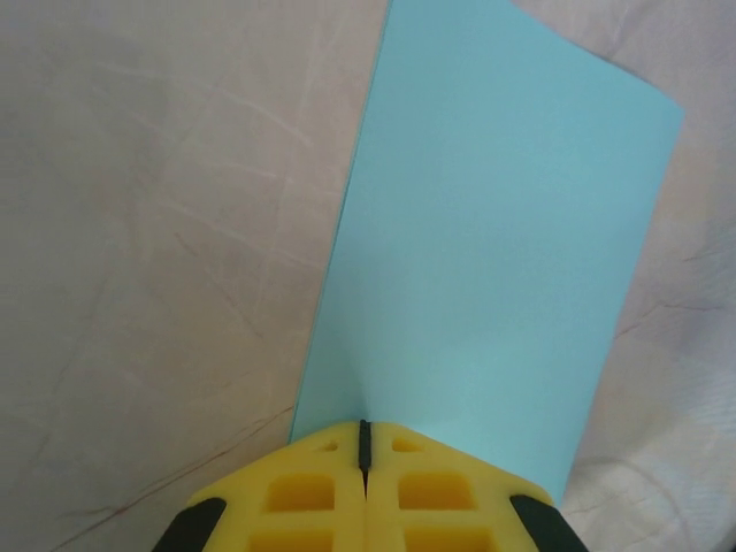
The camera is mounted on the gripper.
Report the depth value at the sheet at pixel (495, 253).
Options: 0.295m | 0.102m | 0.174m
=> 0.102m
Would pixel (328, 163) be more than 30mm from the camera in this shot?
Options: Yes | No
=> Yes
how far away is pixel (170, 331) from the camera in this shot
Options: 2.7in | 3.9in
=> 2.7in
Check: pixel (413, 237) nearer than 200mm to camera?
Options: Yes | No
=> Yes
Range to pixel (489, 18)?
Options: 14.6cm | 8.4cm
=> 8.4cm
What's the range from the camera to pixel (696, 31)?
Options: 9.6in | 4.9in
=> 4.9in
